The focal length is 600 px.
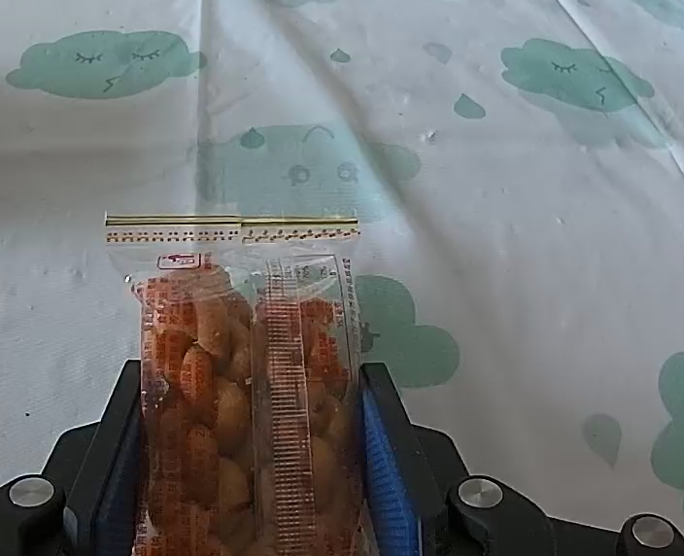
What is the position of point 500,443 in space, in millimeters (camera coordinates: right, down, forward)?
(37, 38, 131)

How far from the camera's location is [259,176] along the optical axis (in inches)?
6.62

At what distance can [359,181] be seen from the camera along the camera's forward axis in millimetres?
172

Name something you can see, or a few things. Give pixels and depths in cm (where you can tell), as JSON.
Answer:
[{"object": "counter", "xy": [347, 52], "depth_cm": 20.9}, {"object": "clear biscuit packet", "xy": [250, 441]}]

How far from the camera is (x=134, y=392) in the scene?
10.3cm

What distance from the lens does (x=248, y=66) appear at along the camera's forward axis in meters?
0.198

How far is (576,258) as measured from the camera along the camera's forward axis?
166 millimetres

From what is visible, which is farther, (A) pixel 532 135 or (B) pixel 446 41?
(B) pixel 446 41

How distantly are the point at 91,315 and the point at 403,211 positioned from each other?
88 millimetres

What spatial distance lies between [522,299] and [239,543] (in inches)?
3.76

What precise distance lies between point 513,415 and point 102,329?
0.099 m

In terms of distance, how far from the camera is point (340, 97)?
0.634ft

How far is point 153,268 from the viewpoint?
0.393 ft

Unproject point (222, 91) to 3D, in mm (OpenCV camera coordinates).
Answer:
(-39, -61, 188)

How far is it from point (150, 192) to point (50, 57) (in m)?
0.084

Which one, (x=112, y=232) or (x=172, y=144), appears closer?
(x=112, y=232)

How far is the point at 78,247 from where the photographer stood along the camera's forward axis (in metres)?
0.146
